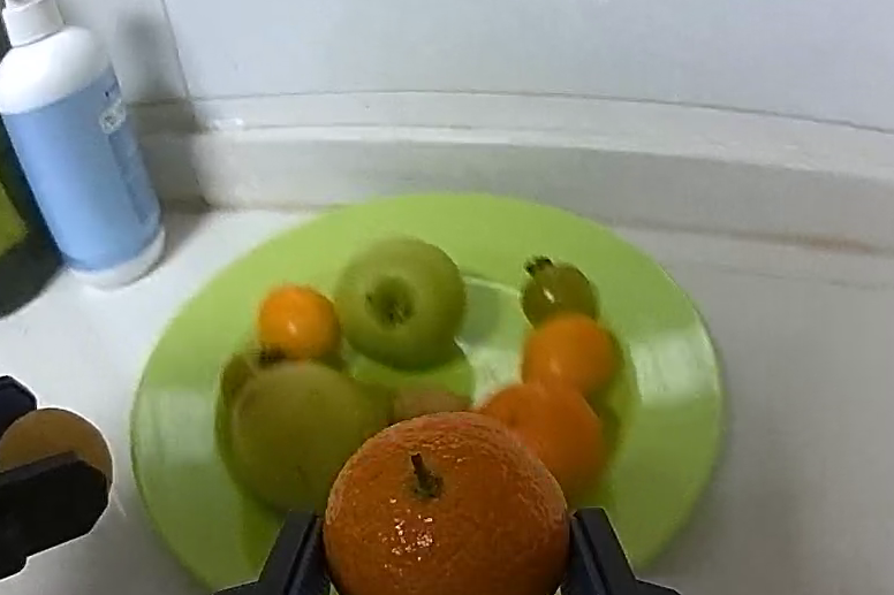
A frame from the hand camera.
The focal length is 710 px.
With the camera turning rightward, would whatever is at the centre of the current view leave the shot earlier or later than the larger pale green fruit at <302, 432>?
later
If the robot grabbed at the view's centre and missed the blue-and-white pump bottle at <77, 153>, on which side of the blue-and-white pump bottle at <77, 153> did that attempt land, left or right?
right
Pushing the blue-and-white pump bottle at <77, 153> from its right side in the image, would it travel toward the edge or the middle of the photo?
the edge
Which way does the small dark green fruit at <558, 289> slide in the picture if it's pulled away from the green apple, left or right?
right
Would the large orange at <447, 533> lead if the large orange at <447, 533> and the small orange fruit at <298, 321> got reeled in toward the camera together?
yes
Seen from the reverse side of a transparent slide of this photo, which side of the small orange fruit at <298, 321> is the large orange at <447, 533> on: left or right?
left
